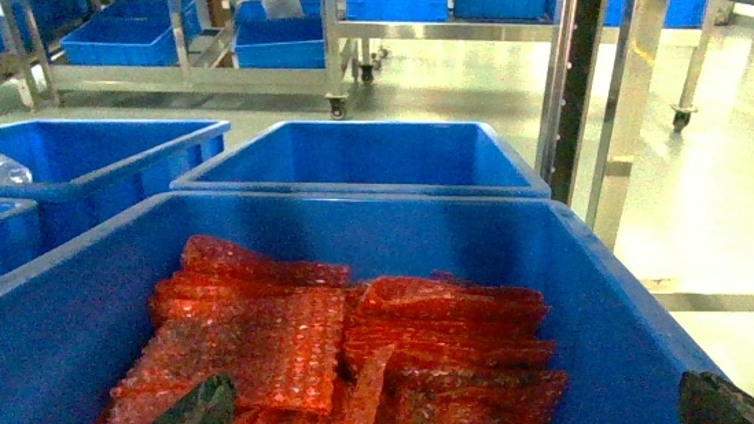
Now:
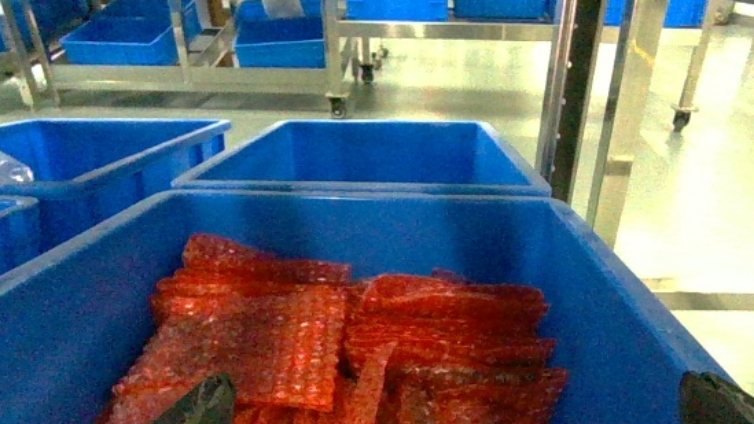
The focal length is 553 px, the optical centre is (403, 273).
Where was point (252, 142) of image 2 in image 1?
[251, 143]
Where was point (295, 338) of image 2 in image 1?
[294, 340]
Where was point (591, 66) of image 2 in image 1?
[591, 67]
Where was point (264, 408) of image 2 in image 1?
[262, 411]
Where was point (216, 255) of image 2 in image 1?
[214, 257]
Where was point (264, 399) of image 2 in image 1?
[262, 402]
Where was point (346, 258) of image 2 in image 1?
[345, 260]
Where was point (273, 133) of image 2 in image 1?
[273, 134]
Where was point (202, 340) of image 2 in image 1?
[200, 343]
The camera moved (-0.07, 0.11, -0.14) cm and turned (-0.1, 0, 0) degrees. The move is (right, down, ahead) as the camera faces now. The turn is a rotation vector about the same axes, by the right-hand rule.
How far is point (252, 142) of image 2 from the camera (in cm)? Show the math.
Match in image 1: (251, 143)
Lens distortion: small
Without the rotation = (251, 143) rotated by (0.1, 0, 0) degrees = (251, 142)
Parallax in x = 251 - 252 = -1 px, too small to triangulate
Depth by eye ≈ 72.1 cm
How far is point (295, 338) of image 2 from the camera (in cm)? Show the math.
Match in image 1: (294, 340)
Lens distortion: small
Without the rotation = (294, 340) rotated by (0.1, 0, 0) degrees = (294, 339)
Parallax in x = 294 - 295 = -1 px, too small to triangulate
Depth by eye ≈ 37.4 cm
